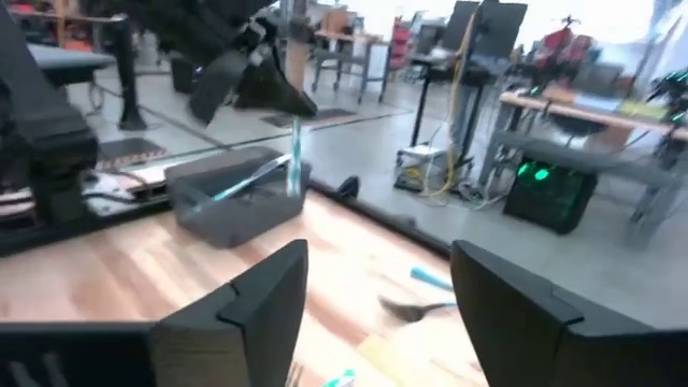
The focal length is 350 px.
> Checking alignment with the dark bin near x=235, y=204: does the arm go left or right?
left
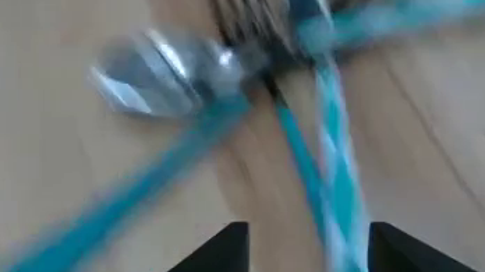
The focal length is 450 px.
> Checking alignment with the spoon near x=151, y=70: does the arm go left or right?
left
